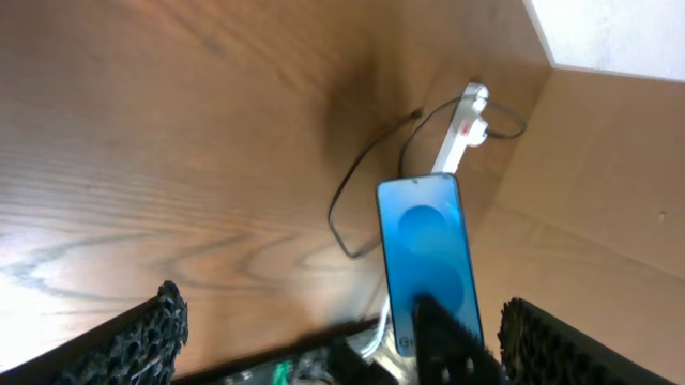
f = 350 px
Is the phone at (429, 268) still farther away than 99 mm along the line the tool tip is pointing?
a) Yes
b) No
a)
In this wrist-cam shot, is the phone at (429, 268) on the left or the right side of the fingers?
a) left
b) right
b)
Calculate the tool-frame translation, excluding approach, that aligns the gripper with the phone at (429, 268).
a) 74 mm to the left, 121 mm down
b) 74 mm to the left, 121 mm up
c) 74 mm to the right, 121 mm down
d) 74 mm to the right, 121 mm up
c)
